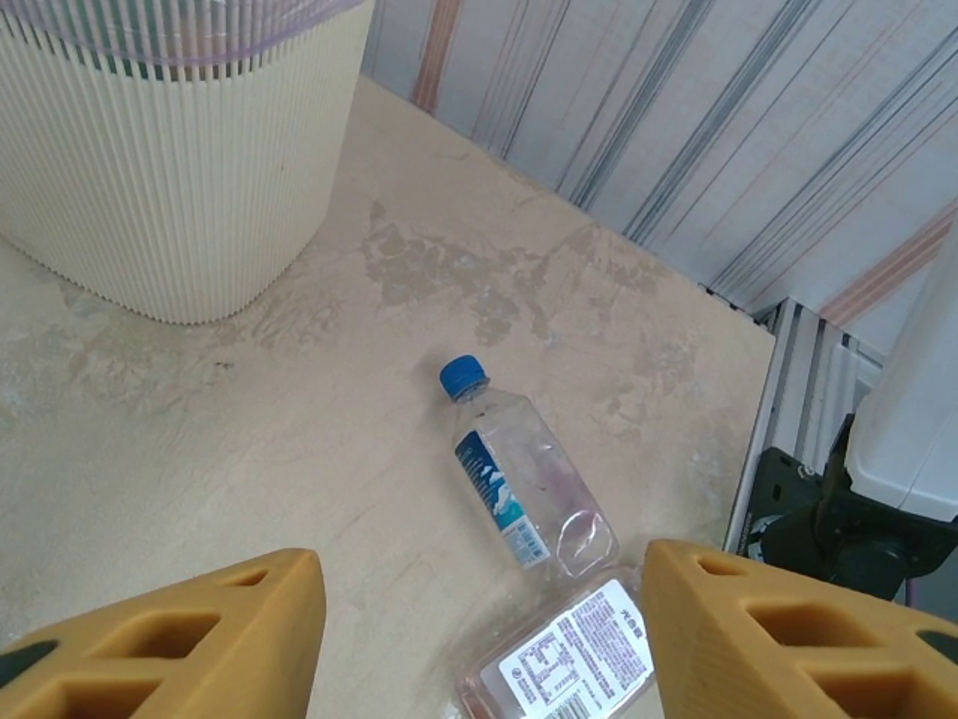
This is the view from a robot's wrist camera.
Operator: How far are the tips of the gripper jaws from the bin at x=181, y=167 in cm? Round it.
Robot: 28
Operator: Find: distance between gripper tips and the flat bottle at x=577, y=659. I need it in cm. Round it.
Robot: 27
Operator: Measure how far the blue-capped bottle at x=517, y=486 is from the gripper's fingertips. I need it in cm. Round it.
Robot: 27
